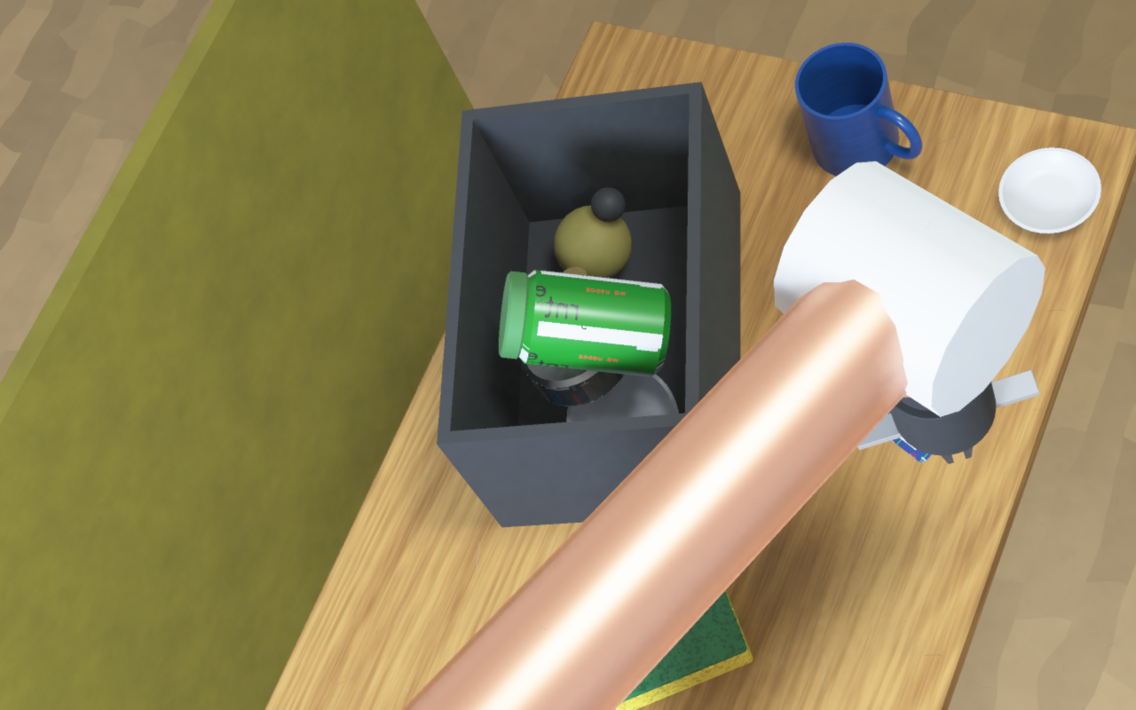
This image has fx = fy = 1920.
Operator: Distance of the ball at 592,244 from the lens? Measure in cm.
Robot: About 161 centimetres
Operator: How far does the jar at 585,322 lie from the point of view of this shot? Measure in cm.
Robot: About 145 centimetres
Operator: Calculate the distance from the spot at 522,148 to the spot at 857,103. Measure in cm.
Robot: About 30 centimetres
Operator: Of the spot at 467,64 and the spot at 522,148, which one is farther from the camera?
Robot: The spot at 467,64
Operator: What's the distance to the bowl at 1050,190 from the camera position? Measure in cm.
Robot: About 159 centimetres
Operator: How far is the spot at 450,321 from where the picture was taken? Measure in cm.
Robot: About 148 centimetres
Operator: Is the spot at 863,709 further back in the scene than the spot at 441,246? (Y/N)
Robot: N
